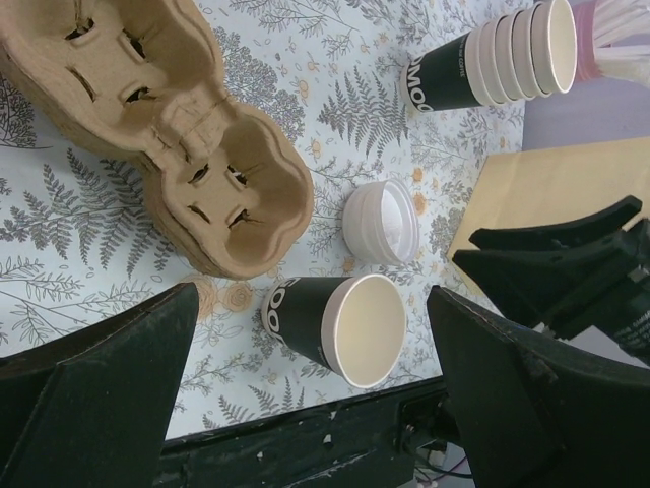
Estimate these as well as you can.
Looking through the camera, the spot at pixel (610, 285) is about 25 centimeters away.
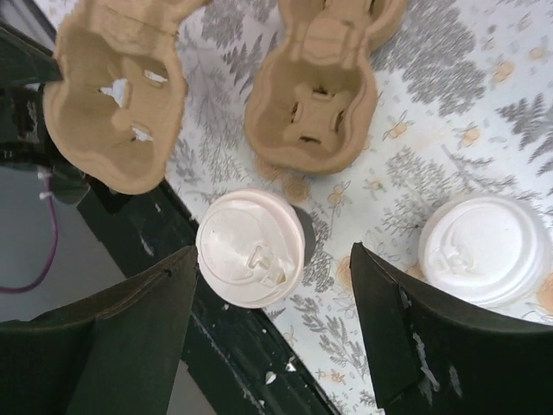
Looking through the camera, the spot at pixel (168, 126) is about 20 centimeters away.
